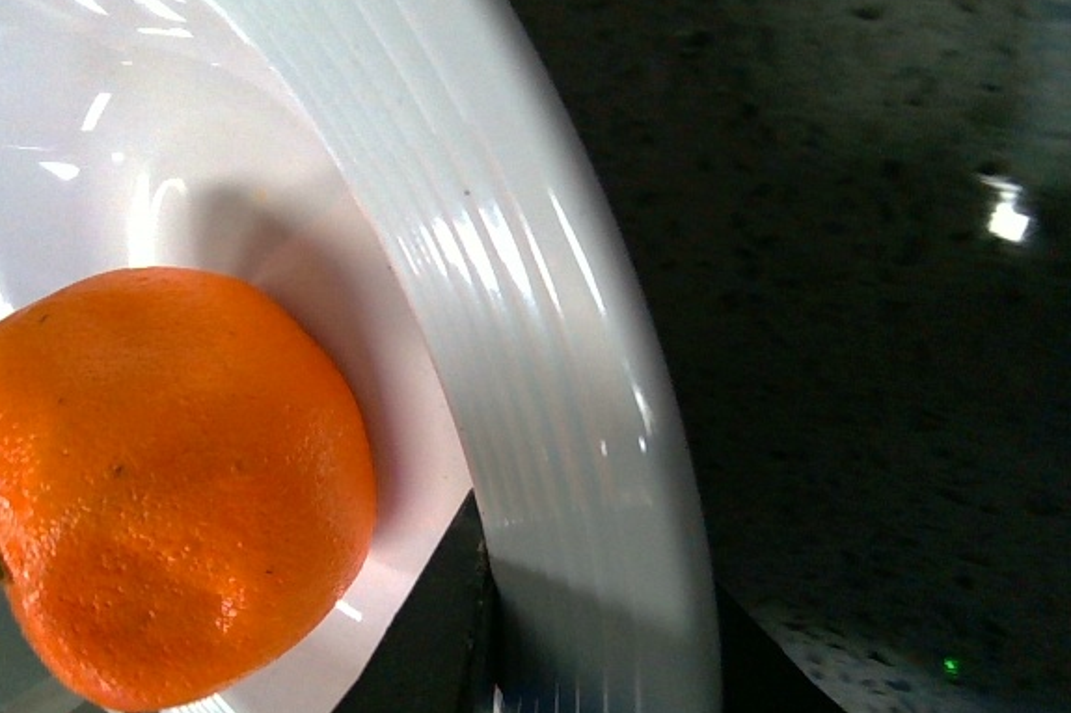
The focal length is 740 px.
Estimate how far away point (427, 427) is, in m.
0.12
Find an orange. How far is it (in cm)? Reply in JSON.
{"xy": [161, 483], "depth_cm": 10.5}
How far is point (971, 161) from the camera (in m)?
0.07
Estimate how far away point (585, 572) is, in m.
0.07
